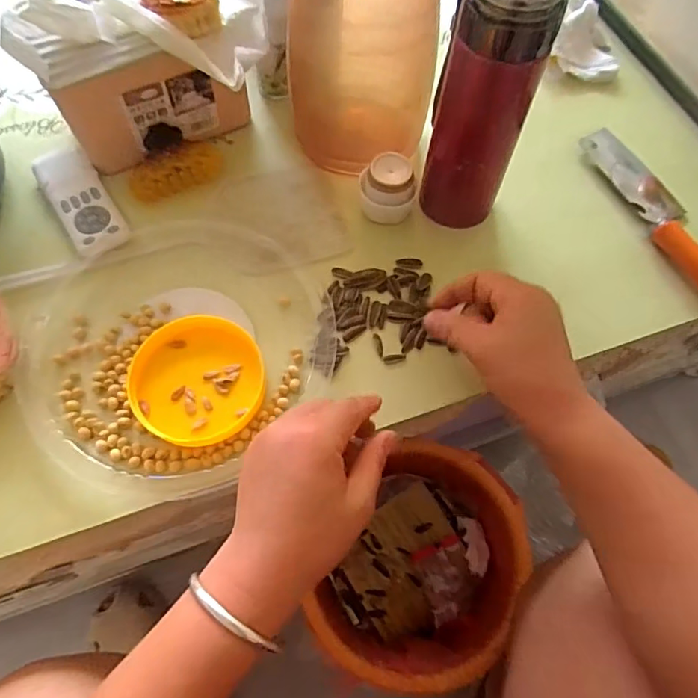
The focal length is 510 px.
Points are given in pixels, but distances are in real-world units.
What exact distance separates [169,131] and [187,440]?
0.943ft

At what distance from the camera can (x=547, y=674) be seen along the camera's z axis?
14.79 inches

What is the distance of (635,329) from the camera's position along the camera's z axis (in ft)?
1.429

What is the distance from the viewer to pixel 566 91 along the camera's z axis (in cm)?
54.1

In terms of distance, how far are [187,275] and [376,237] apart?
6.70 inches

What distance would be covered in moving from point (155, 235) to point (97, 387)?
14.5cm

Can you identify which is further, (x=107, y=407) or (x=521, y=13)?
(x=107, y=407)

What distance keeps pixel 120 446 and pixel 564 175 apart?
0.460 meters

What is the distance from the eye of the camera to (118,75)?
41.9cm

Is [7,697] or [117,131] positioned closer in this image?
[7,697]

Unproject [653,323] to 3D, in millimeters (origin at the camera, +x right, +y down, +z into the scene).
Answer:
(258, -21, 435)

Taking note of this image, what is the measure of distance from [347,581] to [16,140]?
592mm

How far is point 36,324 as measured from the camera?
15.95 inches

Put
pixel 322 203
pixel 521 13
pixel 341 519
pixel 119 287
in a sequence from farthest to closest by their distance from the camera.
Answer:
pixel 322 203 > pixel 119 287 > pixel 521 13 > pixel 341 519

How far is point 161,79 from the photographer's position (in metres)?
0.435

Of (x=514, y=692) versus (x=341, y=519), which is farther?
(x=514, y=692)

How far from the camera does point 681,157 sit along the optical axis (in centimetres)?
52.5

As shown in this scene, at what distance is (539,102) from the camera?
524 mm

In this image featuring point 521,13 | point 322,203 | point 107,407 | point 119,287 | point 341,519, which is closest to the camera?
point 341,519

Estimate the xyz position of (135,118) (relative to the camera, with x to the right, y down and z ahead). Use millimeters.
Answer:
(-188, -203, 453)

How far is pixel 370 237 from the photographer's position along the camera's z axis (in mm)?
468

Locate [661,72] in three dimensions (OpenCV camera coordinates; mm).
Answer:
(336, -297, 552)

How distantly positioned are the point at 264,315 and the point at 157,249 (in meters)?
0.115
